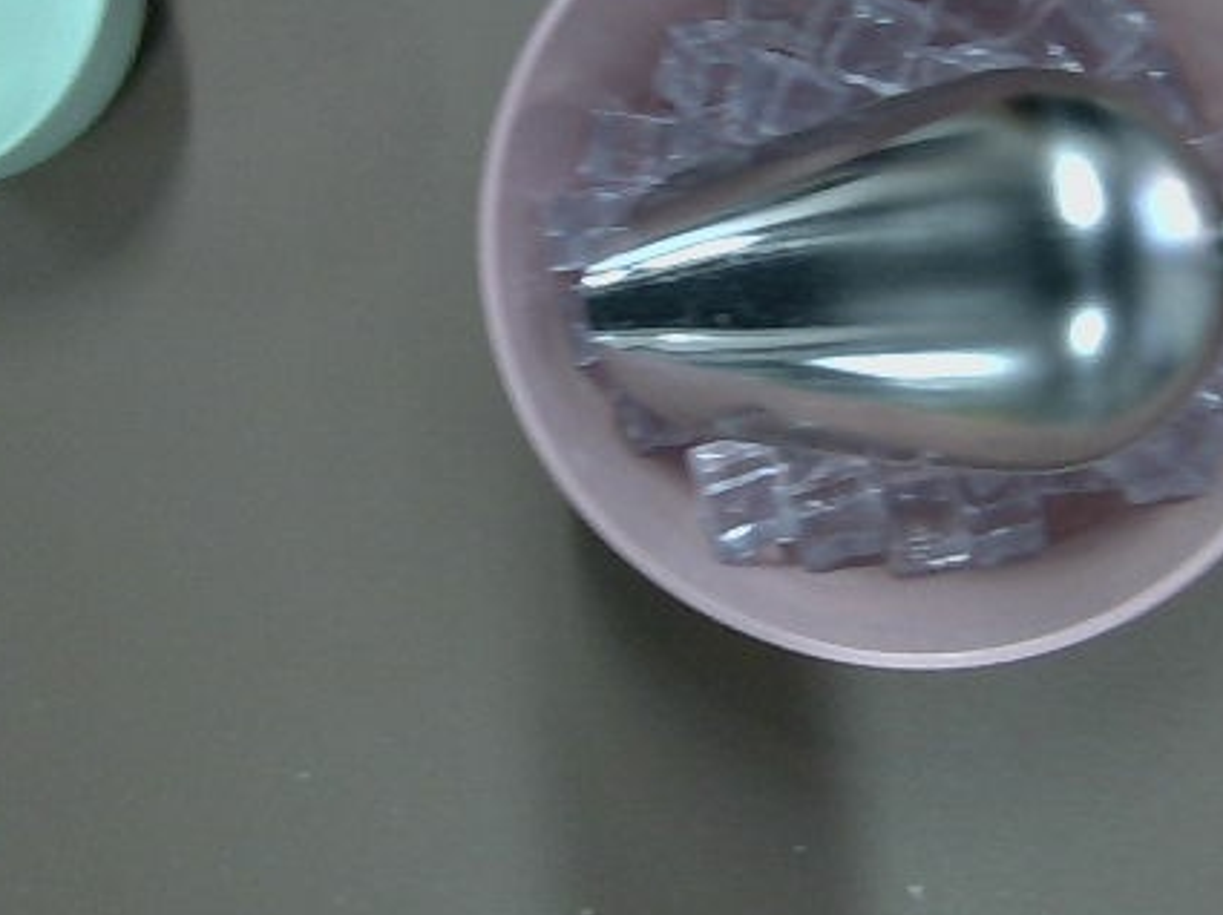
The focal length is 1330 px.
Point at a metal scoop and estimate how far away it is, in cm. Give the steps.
Pixel: (979, 271)
Edges: (1069, 462), (1119, 106)
Apparent span = √((1119 - 1069)² + (462 - 106)²) = 359 px
True span ≈ 8.0 cm
Distance = focal length · true span / apparent span = 1330 · 8.0 / 359 = 29.6 cm
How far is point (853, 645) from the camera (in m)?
0.302
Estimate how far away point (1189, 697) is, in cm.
38.0
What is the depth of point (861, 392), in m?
0.309
